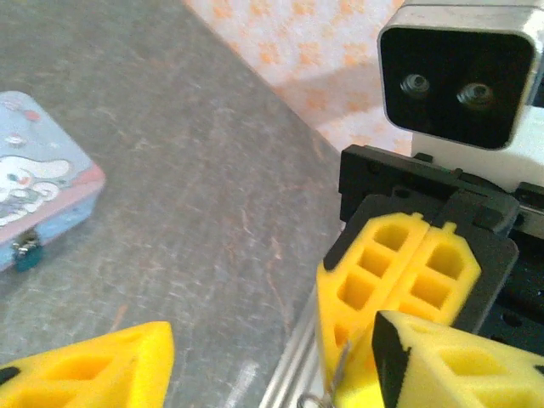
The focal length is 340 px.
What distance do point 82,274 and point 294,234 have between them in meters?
0.312

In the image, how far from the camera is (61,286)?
0.334 metres

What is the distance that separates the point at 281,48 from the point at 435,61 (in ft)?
2.234

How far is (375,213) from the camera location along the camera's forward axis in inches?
4.87

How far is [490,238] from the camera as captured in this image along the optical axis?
0.106 m

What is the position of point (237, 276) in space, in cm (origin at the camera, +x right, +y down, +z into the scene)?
(-4.1, 9.7, 45.1)

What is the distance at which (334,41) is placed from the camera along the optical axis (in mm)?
655

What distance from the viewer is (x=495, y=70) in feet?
0.286

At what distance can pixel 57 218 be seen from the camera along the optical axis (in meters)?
0.314

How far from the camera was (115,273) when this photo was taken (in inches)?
14.48

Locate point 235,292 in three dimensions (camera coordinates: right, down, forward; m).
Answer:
(-0.042, 0.115, 0.437)

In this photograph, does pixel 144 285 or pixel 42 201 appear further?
pixel 144 285

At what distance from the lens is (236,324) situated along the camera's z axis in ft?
1.366

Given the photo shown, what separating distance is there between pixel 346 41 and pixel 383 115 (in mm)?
165

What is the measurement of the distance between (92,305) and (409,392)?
348 mm

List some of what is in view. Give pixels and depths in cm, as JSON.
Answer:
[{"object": "padlock", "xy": [25, 252], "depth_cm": 30.4}, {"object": "key", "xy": [340, 374], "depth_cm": 9.5}, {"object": "pale blue tin", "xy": [34, 191], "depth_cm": 29.3}]

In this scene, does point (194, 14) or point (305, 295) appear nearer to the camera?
point (305, 295)

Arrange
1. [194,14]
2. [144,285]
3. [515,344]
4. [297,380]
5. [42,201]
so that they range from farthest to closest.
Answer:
1. [194,14]
2. [297,380]
3. [144,285]
4. [42,201]
5. [515,344]
